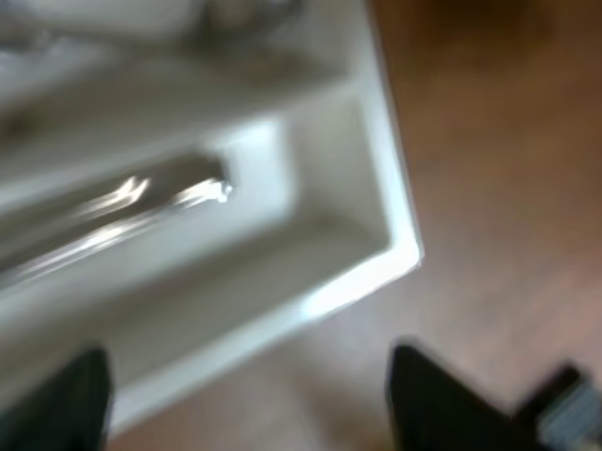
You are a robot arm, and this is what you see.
[request] In this photo, is the gripper on the right or the left side of the shiny metal handle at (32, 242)?
[reply] Right.
[request] If the gripper travels 29cm the way it's pointing, do its fingertips pass the point level with the shiny metal handle?
[reply] Yes.
